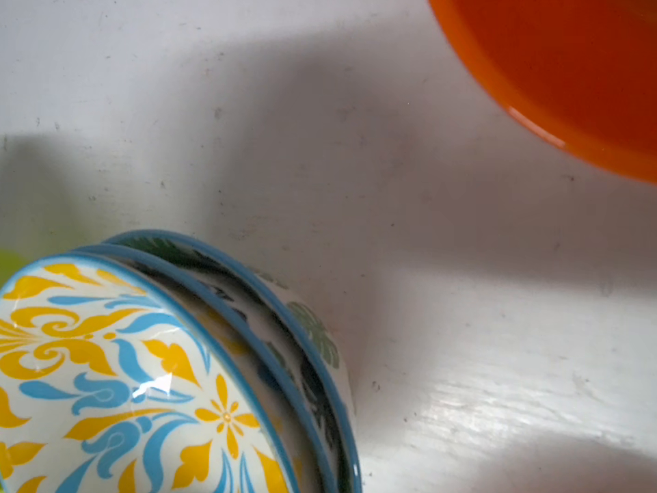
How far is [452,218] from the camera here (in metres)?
0.145

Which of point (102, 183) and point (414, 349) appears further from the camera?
point (102, 183)

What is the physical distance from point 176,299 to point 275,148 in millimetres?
88

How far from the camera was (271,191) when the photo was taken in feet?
0.561

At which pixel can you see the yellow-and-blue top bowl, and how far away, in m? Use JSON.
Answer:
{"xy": [135, 423], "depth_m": 0.156}

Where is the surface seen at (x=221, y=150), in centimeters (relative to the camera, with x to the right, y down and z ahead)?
(-4.0, -3.3, 17.7)

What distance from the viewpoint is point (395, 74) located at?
145 millimetres

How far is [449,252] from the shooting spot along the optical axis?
147 millimetres

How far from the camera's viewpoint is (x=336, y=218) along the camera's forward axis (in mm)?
162

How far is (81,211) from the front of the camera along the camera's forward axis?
218 mm

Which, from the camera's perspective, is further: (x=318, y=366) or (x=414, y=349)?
(x=414, y=349)

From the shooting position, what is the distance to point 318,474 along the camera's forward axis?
0.089 m

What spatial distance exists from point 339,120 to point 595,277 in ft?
0.290

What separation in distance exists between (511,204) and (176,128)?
126 millimetres

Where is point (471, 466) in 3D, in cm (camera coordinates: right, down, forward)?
(5.0, 7.2, 15.5)

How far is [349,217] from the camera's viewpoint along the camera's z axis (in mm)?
159

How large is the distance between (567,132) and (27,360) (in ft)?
0.508
